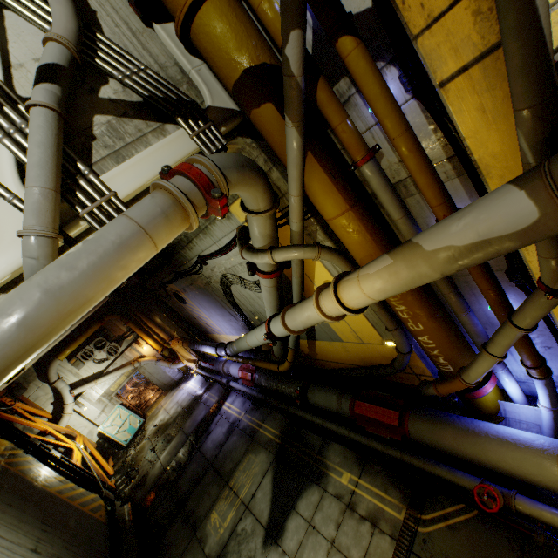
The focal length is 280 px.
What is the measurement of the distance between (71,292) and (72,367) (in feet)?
61.9

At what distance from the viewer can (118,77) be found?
3193 mm

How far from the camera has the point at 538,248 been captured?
278cm

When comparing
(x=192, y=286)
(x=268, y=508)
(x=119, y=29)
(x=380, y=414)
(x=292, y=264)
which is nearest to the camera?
(x=119, y=29)

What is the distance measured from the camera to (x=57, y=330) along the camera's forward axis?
91.5 inches

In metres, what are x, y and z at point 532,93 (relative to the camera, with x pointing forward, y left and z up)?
(2.02, -1.83, 1.34)

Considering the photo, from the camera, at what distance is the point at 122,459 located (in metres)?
15.8

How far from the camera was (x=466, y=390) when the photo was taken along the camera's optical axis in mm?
5305

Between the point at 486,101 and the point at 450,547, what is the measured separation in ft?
21.6

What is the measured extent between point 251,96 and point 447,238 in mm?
2905

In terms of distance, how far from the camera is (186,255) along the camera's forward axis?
31.1 feet

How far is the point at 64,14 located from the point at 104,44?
1.37ft

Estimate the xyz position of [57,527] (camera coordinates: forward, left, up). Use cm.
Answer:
(847, 674, -753)

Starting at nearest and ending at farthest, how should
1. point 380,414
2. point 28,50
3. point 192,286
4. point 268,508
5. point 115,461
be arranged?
point 28,50 → point 380,414 → point 268,508 → point 192,286 → point 115,461

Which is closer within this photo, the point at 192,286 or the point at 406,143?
the point at 406,143

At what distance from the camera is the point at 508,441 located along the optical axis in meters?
4.58

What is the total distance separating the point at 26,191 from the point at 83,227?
1.79ft

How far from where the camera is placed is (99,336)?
17844mm

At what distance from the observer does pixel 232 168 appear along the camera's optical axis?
335 centimetres

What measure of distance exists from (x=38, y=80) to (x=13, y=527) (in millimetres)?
10760

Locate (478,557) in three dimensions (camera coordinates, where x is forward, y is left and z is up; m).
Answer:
(4.41, -3.15, -4.40)

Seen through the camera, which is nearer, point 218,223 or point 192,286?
point 218,223

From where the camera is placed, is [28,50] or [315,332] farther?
[315,332]
